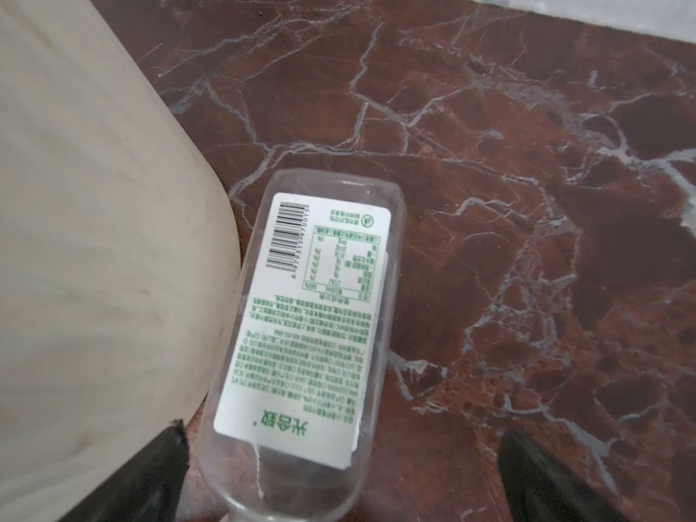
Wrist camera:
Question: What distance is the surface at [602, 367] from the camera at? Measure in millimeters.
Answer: 148

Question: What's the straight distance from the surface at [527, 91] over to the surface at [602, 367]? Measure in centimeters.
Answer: 14.4

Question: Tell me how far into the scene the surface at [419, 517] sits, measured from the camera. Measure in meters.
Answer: 0.140

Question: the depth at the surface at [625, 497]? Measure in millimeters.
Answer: 135

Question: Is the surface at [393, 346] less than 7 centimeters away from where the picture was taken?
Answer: No.

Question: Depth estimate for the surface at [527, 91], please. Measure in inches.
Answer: 7.4

